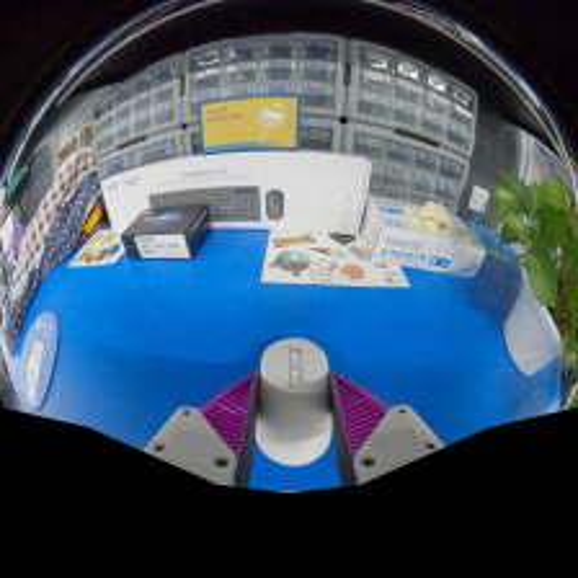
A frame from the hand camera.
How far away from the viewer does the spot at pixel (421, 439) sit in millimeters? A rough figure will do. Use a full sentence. In this image, the depth of the spot at pixel (421, 439) is roughly 64 millimeters.
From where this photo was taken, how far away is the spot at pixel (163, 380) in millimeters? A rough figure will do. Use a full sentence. From where the picture was taken, the spot at pixel (163, 380) is about 189 millimeters away.
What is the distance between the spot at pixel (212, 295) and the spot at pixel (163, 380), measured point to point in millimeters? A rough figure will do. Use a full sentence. A string stretched from the spot at pixel (212, 295) to the spot at pixel (163, 380) would measure 124 millimeters.
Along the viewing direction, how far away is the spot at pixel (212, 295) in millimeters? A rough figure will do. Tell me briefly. The spot at pixel (212, 295) sits 274 millimeters from the camera.
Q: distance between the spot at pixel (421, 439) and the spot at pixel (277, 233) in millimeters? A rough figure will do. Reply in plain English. Straight-line distance, the spot at pixel (421, 439) to the spot at pixel (277, 233): 355 millimeters.
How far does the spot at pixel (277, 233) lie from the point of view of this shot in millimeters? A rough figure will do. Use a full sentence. By my estimate, the spot at pixel (277, 233) is 374 millimeters from the camera.
